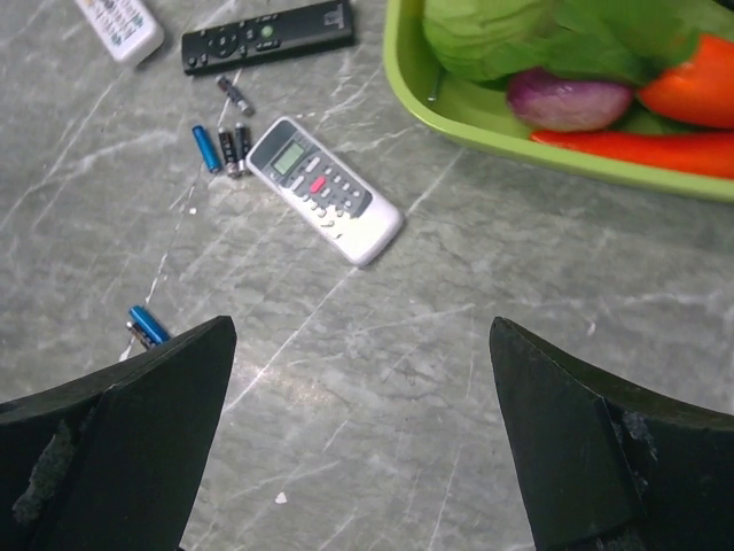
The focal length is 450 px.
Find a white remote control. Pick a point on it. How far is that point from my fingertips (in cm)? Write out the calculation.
Where the fingertips would meet: pixel (359, 329), depth ≈ 14.9 cm
White remote control: pixel (356, 218), depth ≈ 34.0 cm
Forward = object depth - fingertip depth = 34.0 - 14.9 = 19.1 cm
Right of the fingertips ≈ -0.9 cm
Down from the fingertips ≈ -5.9 cm
Straight-line distance = sqrt(forward^2 + right^2 + down^2) = sqrt(19.1^2 + (-0.9)^2 + (-5.9)^2) = 20.0 cm
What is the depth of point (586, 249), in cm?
32.3
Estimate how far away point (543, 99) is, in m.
0.28
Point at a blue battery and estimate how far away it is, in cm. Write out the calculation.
Position in the image: (202, 138)
Edge pixels: (197, 125), (217, 172)
Size in pixels = sqrt((217 - 197)^2 + (172 - 125)^2) = 51 px
Real size ≈ 4.5 cm
Distance = focal length * real size / size in pixels = 450 * 4.5 / 51 = 39.7 cm
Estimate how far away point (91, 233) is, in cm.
40.2
